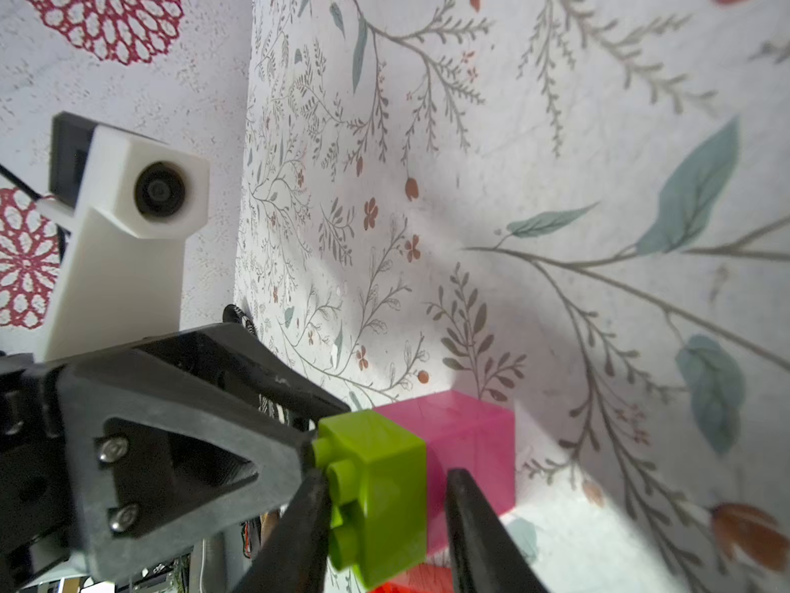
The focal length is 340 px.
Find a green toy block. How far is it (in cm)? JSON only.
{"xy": [370, 455], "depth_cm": 8.4}
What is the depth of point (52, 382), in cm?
9.6
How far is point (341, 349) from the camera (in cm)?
23.0
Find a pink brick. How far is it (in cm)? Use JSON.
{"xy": [464, 427], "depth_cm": 10.2}
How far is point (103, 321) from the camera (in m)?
0.13
